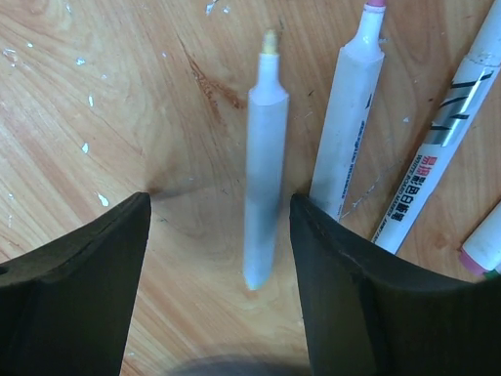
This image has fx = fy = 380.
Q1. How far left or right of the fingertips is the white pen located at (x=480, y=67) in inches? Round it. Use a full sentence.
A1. Taken left-right from the claw, the white pen located at (x=480, y=67) is located 3 in right.

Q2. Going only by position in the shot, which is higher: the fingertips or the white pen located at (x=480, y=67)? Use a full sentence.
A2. The white pen located at (x=480, y=67) is higher in the shot.

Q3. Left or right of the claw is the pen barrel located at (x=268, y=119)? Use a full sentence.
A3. Relative to my fingers, the pen barrel located at (x=268, y=119) is on my right.

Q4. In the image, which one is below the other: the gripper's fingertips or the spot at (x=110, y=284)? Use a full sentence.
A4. The spot at (x=110, y=284) appears below the gripper's fingertips in the image.

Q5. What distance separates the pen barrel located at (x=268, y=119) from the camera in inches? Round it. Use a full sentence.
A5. Measured from the camera, the pen barrel located at (x=268, y=119) is 5 in away.

